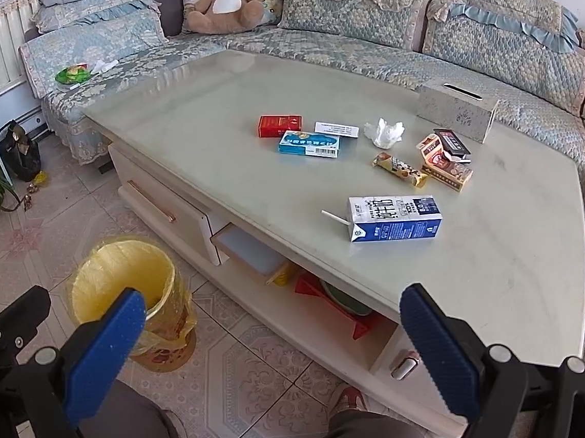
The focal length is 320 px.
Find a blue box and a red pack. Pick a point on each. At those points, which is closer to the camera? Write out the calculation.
Blue box: at (309, 144), depth ≈ 58.4 cm
Red pack: at (280, 126), depth ≈ 64.5 cm
Depths: 58.4 < 64.5
Answer: blue box
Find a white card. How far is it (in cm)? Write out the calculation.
Position in the image: (337, 128)
Edge pixels: (314, 126), (358, 133)
Span in the image = sqrt((358 - 314)^2 + (133 - 126)^2) = 45 px
Real span ≈ 8.7 cm
Distance from the camera = focal length * real span / span in the image = 320 * 8.7 / 45 = 61.9 cm
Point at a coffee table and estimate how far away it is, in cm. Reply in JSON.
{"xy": [505, 252], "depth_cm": 38.8}
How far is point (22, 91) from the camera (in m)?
1.530
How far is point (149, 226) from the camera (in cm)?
113.5
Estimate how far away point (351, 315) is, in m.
0.657
